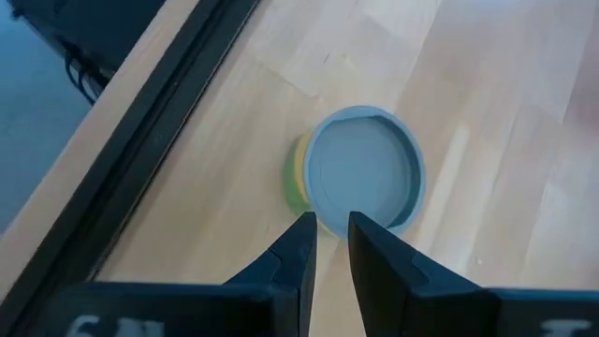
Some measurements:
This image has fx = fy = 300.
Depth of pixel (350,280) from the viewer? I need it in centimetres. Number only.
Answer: 16.9
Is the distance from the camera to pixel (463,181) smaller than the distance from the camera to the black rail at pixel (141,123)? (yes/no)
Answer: No
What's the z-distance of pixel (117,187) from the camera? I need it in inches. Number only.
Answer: 4.7
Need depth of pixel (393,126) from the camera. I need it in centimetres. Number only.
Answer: 14.9
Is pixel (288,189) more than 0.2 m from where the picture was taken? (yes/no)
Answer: No
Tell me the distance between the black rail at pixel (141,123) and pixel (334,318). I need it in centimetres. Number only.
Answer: 13.6
